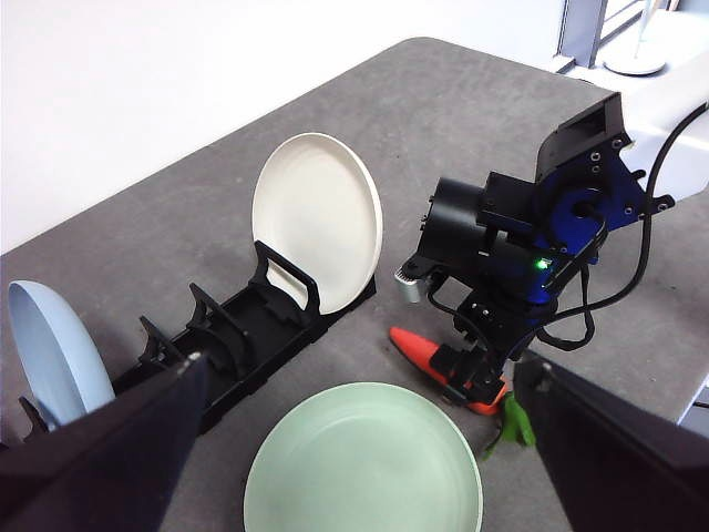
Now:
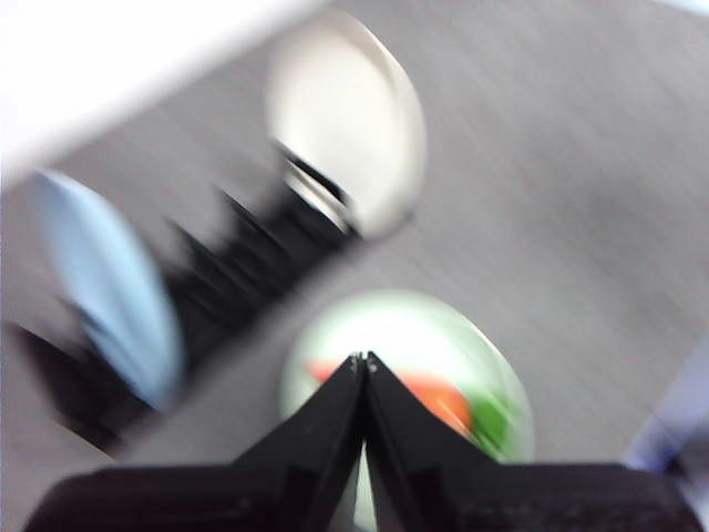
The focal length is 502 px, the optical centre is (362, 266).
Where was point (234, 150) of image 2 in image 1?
[202, 232]
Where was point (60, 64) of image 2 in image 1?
[31, 155]
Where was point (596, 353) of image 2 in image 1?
hidden
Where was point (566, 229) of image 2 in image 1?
hidden
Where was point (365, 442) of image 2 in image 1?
on the gripper
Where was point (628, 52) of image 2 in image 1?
hidden
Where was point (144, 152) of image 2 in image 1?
[113, 236]
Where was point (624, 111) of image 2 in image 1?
hidden
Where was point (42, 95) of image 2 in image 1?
[13, 184]
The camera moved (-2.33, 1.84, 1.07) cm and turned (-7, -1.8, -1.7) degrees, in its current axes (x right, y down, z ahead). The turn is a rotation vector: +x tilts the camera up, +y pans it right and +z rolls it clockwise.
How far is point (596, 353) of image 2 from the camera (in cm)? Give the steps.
In image 1: hidden, so can't triangulate
Estimated depth ≈ 46.3 cm
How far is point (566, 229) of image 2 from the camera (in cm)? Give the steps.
In image 1: hidden, so can't triangulate
Estimated depth ≈ 54.7 cm
